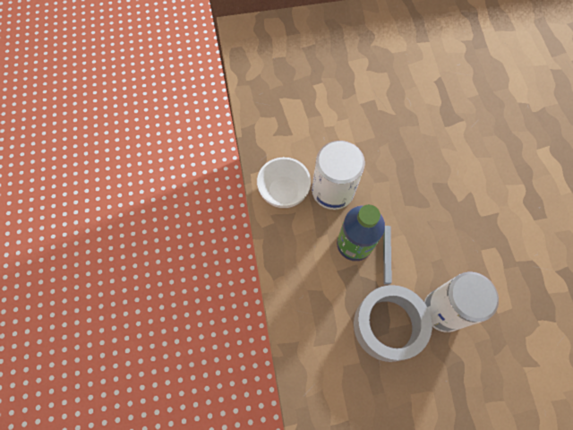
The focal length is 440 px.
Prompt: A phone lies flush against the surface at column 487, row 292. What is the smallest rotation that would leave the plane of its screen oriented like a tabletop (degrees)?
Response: 0

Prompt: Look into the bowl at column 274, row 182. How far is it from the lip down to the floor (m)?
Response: 0.035

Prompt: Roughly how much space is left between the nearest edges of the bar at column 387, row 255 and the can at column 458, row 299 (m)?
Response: 0.058

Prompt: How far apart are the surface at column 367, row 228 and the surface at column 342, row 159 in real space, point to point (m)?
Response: 0.118

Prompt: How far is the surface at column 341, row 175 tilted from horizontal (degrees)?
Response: 1

